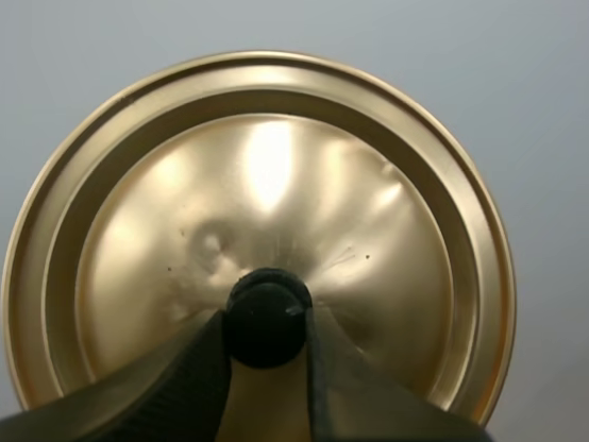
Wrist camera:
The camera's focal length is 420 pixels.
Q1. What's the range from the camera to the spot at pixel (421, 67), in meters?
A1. Approximately 0.28 meters

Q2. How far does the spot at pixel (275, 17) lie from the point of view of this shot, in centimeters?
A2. Approximately 28 centimeters

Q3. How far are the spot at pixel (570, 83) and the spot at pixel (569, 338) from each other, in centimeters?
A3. Approximately 21 centimeters

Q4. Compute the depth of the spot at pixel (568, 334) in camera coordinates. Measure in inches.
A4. Approximately 13 inches

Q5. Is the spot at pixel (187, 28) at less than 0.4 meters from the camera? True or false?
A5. True

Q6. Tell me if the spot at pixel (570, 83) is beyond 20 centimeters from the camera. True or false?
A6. True

